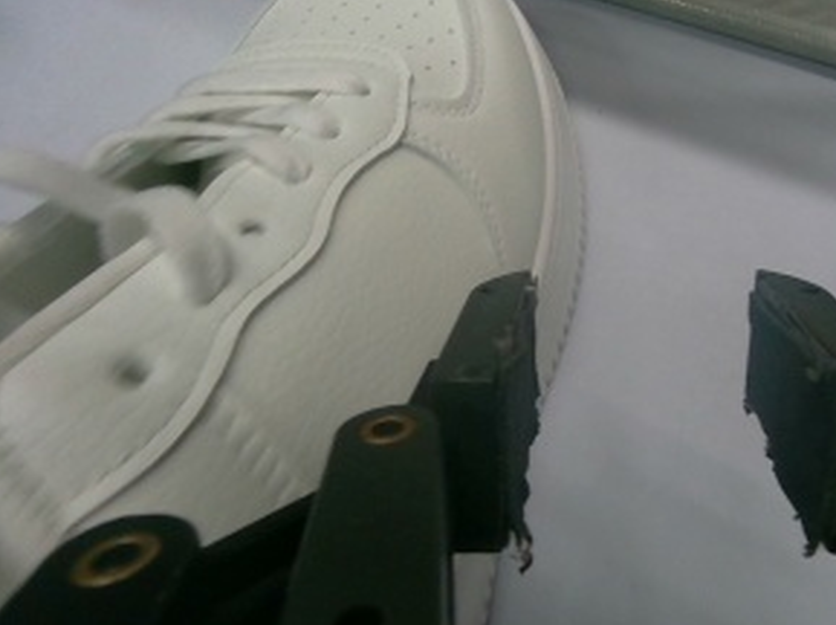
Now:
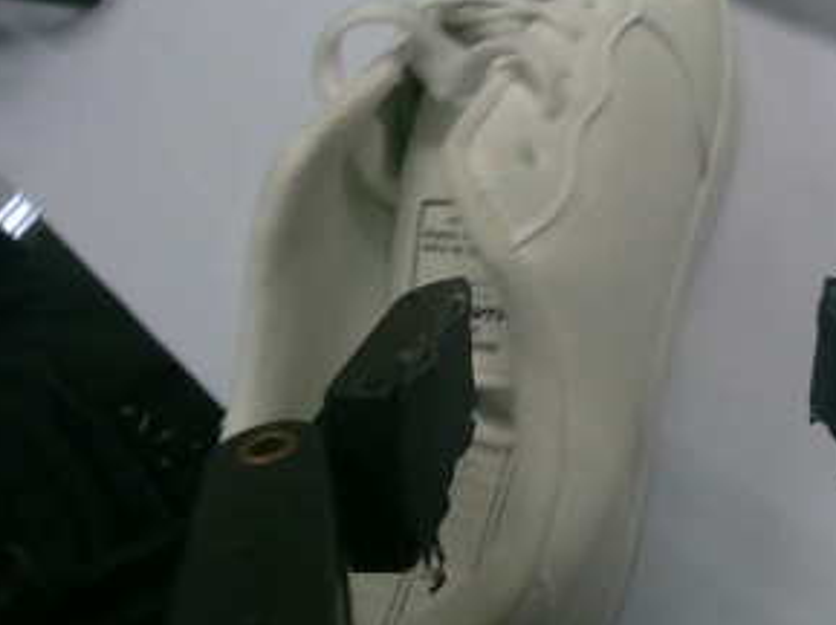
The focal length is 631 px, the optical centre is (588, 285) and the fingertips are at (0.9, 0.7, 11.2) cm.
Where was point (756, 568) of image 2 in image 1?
out of view
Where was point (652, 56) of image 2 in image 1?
[422, 186]
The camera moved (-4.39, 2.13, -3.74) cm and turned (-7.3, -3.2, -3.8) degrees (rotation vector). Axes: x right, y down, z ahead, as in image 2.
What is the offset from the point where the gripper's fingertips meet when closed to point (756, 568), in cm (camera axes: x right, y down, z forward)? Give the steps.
Same point in image 1: out of view, so can't triangulate
Depth by eye: about 17.6 cm
Right of the camera = (x - centre x) * depth / focal length = (756 - 588) * 17.6 / 631 = 4.7 cm
Down from the camera = (y - centre y) * depth / focal length = (568 - 285) * 17.6 / 631 = 7.9 cm
From the fingertips = (right, down, depth) - fingertips = (4.7, 7.9, 17.6) - (0.9, 0.7, 11.2) = (3.8, 7.2, 6.4) cm
Is that point where the fingertips would close? no
